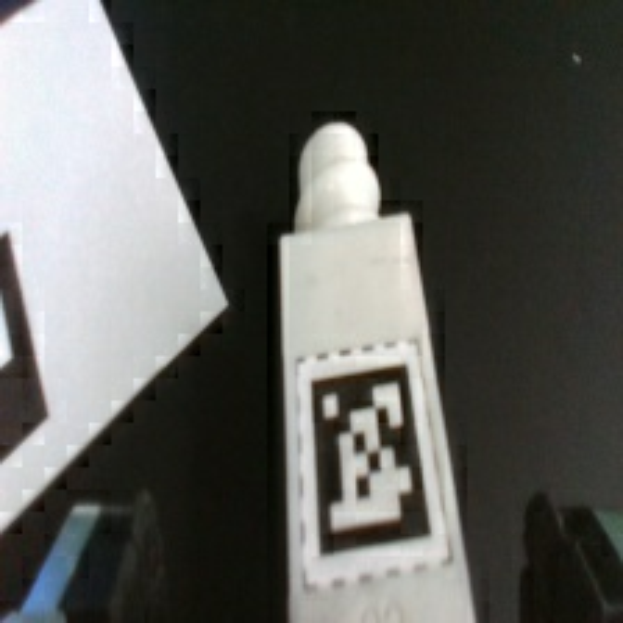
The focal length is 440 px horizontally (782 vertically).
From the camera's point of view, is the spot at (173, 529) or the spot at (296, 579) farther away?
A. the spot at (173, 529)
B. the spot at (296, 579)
A
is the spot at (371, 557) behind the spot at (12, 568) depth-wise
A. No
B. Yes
A
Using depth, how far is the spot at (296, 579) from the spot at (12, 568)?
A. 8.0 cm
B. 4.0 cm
A
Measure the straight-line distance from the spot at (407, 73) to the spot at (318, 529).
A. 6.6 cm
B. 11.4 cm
B
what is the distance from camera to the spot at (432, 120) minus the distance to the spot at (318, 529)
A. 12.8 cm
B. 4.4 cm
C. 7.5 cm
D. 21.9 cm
C
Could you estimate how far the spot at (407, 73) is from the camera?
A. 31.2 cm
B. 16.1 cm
B
